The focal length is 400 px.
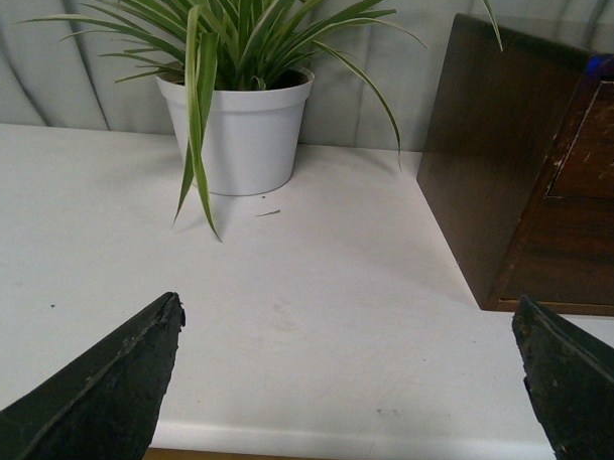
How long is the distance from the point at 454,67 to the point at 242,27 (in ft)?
0.776

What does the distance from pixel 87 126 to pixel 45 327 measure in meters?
0.448

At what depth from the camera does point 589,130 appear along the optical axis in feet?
0.854

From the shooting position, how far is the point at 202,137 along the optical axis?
0.367 meters

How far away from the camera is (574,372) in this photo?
7.8 centimetres

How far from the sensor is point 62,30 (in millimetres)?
559

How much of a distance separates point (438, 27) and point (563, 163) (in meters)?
0.348

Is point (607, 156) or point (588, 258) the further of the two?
point (588, 258)

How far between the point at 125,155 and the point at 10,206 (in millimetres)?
170

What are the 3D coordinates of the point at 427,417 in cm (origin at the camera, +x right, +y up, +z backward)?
(8.0, -12.4, -26.4)

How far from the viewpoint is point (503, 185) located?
1.078ft

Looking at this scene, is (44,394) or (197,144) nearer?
(44,394)

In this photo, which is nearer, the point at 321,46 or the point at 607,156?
the point at 607,156

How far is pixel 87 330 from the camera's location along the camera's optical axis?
0.312m

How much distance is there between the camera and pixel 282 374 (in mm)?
286

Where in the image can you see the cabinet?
(488, 158)

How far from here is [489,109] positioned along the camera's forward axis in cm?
36.2

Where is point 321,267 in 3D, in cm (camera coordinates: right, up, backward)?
(1.4, -3.6, -39.4)
